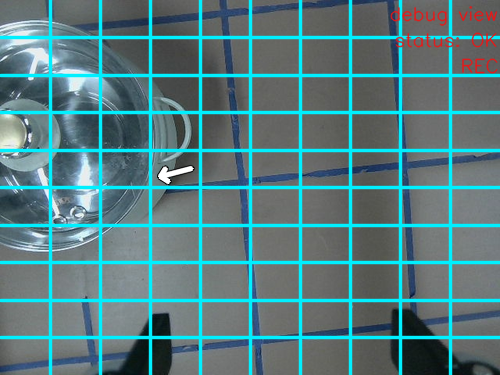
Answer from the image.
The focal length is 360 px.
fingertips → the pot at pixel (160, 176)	29.6 centimetres.
